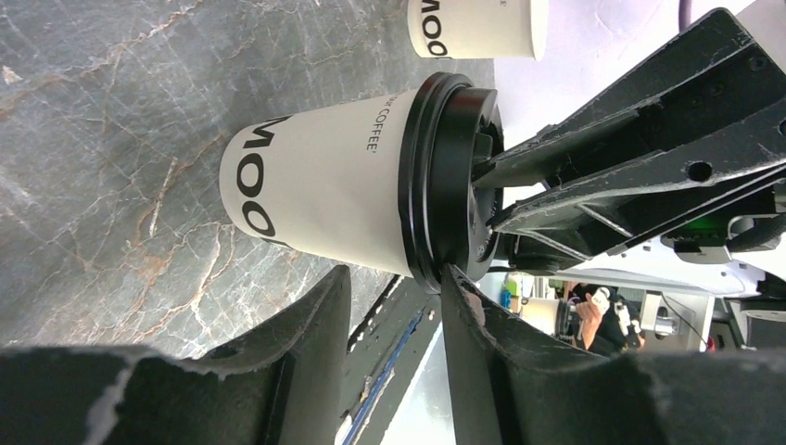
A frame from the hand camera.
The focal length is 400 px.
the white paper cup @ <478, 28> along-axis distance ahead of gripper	26 cm.
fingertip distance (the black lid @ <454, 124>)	6 cm.
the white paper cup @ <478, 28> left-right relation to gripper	Right.
